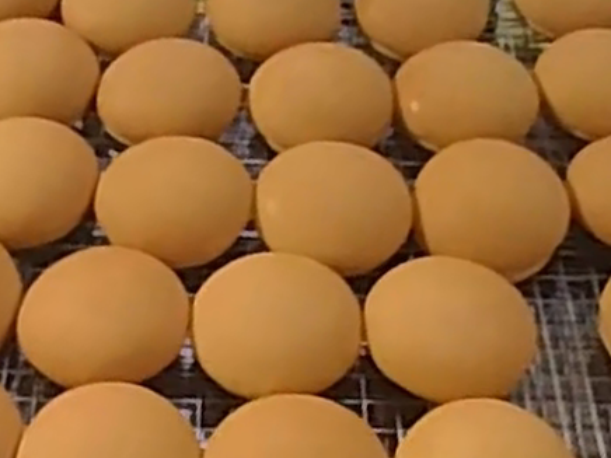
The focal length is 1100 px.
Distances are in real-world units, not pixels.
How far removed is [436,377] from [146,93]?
0.286 meters

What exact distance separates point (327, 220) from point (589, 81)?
21.7 centimetres

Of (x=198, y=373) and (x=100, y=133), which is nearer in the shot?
(x=198, y=373)

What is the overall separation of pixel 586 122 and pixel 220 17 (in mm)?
276

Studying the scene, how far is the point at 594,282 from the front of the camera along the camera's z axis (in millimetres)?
708

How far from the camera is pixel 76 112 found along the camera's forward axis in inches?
30.26

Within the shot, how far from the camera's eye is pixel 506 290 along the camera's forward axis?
2.148 ft

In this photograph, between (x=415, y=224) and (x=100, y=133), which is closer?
(x=415, y=224)

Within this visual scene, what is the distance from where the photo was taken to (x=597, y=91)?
2.519 ft

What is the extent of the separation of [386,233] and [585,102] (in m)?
0.182

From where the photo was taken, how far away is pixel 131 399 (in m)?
0.586

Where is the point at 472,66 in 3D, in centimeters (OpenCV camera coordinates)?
(11.6, -11.3, 78.1)

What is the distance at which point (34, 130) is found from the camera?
28.25 inches

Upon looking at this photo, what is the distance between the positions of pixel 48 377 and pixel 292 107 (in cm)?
24.9

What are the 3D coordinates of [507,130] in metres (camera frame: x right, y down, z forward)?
(0.138, -0.066, 0.765)

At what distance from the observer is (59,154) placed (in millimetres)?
714

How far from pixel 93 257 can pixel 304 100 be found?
0.189m

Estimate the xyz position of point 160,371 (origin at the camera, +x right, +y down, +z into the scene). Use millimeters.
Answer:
(-86, 84, 639)

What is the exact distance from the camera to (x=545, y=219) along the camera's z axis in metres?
0.696

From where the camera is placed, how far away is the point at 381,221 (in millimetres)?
695
